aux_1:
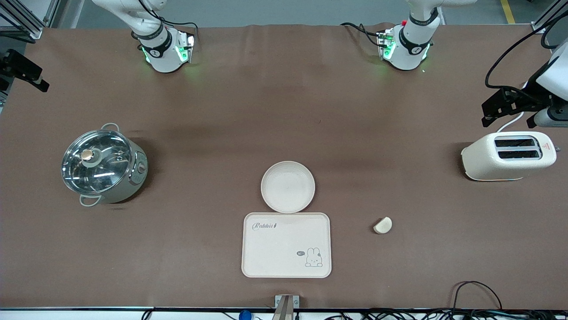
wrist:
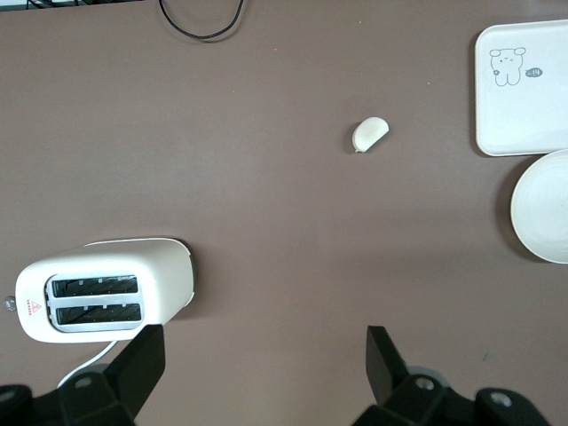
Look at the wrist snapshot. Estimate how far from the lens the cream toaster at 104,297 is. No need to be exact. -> 537 mm.
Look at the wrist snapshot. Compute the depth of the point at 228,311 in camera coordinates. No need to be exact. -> 650 mm.
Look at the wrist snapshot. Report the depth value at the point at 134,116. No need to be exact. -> 630 mm.
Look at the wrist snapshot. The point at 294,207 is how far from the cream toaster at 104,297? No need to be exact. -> 347 mm.
